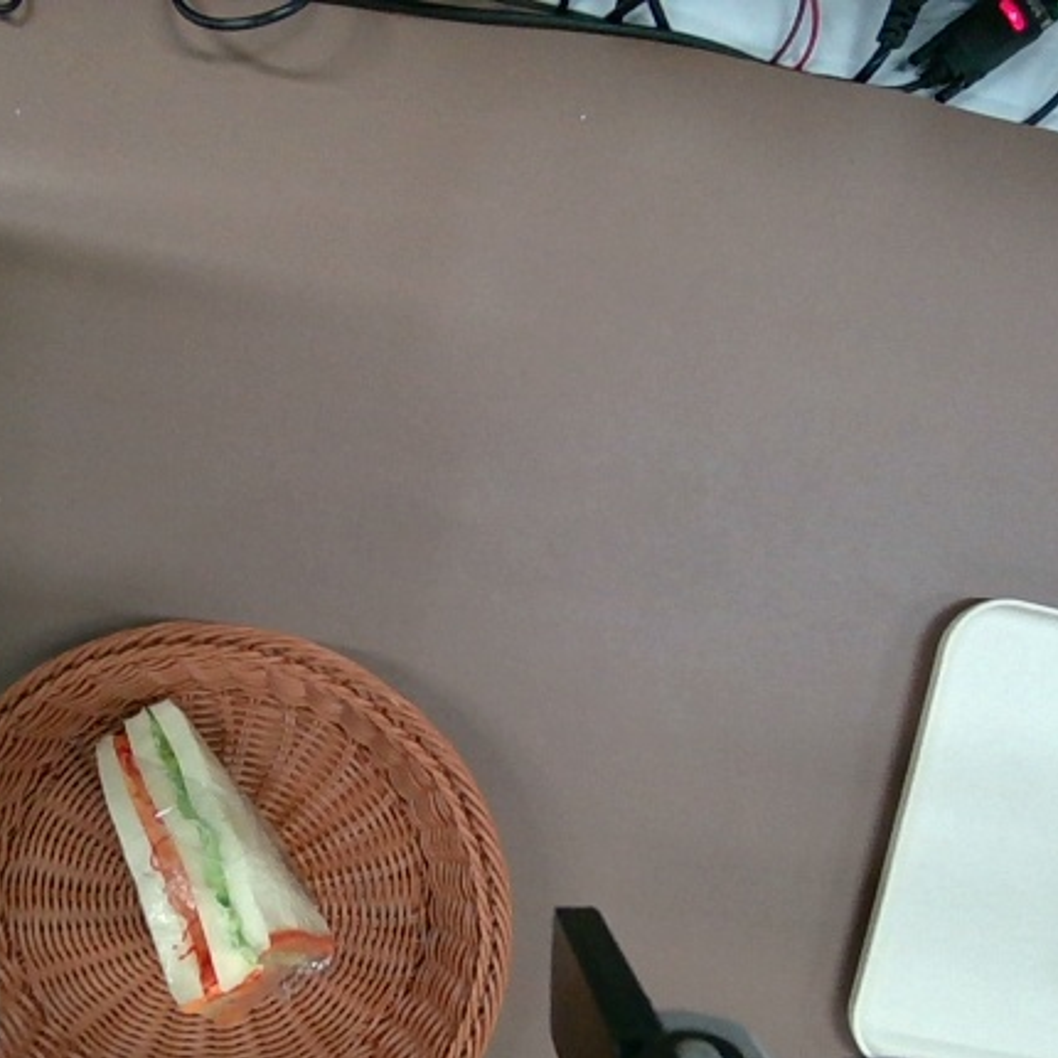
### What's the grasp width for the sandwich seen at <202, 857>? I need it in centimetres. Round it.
6 centimetres

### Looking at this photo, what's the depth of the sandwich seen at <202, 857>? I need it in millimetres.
404 millimetres

